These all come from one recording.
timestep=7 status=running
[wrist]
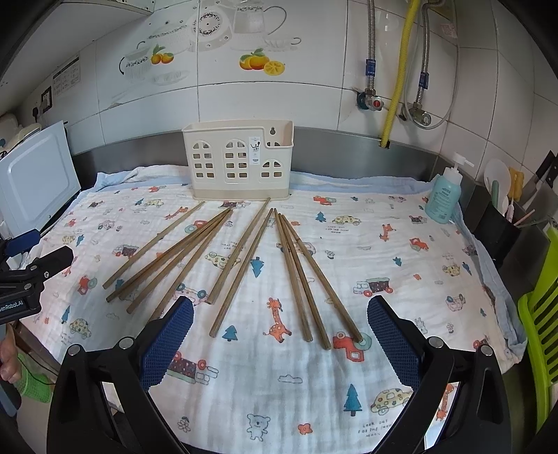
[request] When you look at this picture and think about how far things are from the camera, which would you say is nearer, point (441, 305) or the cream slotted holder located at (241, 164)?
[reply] Point (441, 305)
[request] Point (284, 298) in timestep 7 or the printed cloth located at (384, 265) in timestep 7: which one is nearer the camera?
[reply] Point (284, 298) in timestep 7
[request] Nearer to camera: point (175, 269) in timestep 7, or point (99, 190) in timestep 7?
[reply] Point (175, 269) in timestep 7
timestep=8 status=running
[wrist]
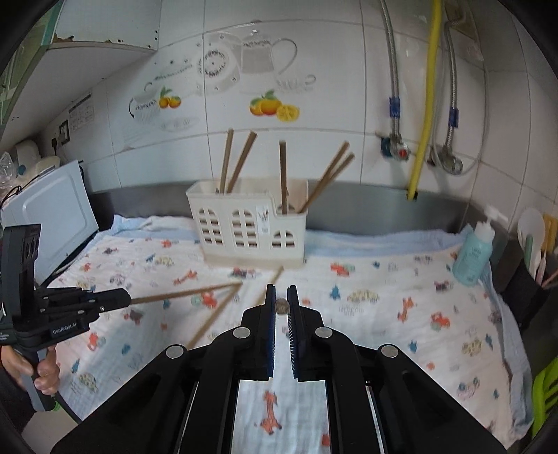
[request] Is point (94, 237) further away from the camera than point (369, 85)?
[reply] Yes
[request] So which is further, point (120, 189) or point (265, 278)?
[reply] Point (120, 189)
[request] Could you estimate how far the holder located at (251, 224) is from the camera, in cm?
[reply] About 33.1 cm
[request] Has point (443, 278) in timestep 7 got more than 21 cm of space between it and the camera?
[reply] Yes
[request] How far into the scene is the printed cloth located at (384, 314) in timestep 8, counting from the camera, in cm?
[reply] About 27.7 cm
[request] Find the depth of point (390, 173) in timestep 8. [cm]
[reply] About 40.5 cm
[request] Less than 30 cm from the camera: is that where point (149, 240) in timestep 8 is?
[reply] No
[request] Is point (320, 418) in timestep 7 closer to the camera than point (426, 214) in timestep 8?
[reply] Yes
